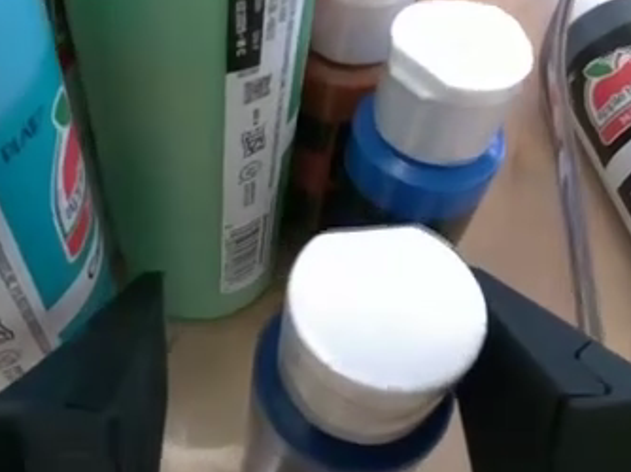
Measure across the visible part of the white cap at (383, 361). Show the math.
Physical span ≈ 3.0 cm
Edges: (383, 227), (383, 442)
Span in the image = 442 - 227 = 215 px
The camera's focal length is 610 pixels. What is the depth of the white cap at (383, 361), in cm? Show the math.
Distance = focal length × physical span / span in the image = 610 × 3.0 / 215 = 8.5 cm
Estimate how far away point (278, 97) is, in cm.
11.8
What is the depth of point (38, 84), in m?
0.079
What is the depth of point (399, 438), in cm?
8.8
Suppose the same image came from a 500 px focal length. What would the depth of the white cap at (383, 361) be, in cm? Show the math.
Distance = focal length × physical span / span in the image = 500 × 3.0 / 215 = 7.0 cm
